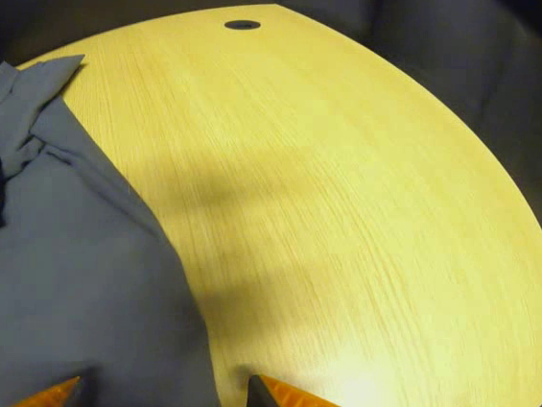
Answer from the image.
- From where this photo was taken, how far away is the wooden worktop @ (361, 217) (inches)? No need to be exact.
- 8 in.
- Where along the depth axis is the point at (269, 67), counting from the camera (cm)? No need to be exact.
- 32 cm.
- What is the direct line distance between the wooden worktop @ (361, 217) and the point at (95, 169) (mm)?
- 189 mm.
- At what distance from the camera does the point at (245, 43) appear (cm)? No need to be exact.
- 36 cm.
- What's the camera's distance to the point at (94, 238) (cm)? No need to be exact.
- 18 cm.
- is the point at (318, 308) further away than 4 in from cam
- Yes.
